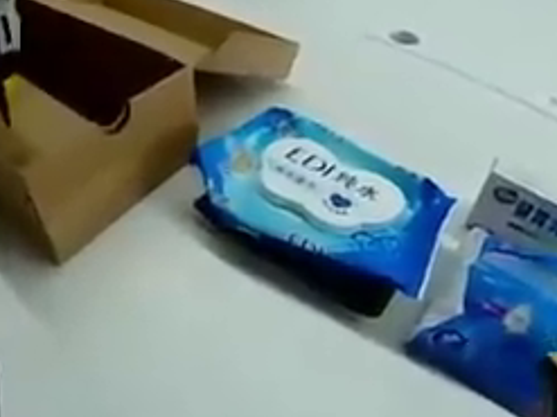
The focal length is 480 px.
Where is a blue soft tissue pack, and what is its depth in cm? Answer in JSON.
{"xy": [287, 179], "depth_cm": 32.8}
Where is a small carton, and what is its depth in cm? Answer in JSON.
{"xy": [80, 43], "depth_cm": 42.1}
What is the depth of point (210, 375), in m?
0.262
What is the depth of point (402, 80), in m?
0.514
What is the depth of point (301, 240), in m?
0.292
